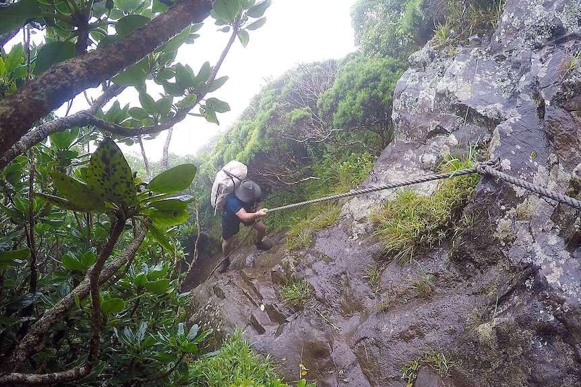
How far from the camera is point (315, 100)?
5.02 metres

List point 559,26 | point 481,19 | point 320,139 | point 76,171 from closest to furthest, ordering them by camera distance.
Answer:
point 76,171 < point 559,26 < point 481,19 < point 320,139

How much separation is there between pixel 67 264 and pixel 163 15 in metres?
0.87

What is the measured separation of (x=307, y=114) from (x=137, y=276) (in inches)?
150

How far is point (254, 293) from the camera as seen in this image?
12.3 feet

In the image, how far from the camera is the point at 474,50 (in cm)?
323

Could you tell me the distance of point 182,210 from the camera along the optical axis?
0.66m

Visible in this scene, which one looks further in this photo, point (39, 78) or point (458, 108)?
point (458, 108)

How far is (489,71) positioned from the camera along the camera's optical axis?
3041mm

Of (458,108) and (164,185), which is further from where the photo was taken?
(458,108)

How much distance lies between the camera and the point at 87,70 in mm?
575

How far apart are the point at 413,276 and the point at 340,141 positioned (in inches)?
87.9

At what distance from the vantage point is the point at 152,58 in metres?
1.04

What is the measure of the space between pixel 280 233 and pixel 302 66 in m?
3.01

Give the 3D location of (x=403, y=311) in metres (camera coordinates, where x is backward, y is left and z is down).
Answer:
(-2.47, -0.87, 0.90)

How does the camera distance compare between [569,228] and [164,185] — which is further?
[569,228]

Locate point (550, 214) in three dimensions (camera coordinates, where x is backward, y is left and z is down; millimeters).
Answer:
(-2057, -1657, 133)

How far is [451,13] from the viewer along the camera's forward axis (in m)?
3.58

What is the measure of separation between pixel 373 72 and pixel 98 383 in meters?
4.04

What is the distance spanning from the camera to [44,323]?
832 millimetres

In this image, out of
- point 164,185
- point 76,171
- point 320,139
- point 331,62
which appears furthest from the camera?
point 331,62

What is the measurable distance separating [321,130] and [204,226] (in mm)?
2744

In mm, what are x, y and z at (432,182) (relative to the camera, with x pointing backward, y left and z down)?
(-2928, -1288, -98)
